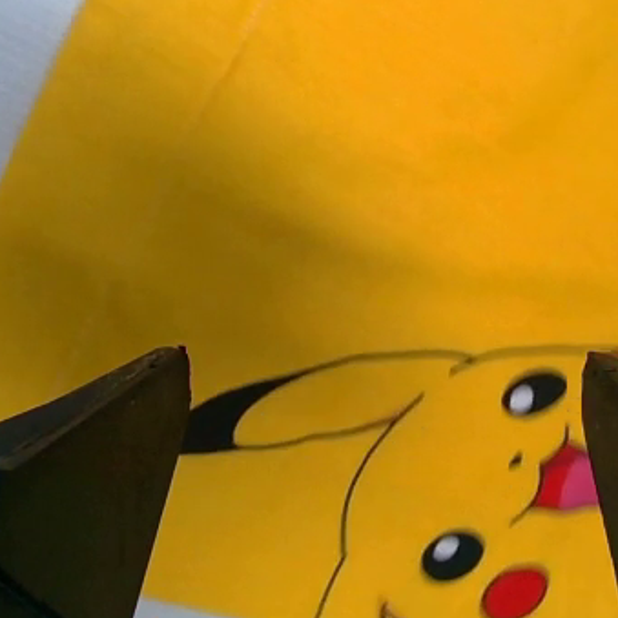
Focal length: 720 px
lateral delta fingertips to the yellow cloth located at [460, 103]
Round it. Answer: 1 in to the right.
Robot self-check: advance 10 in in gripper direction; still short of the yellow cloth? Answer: No.
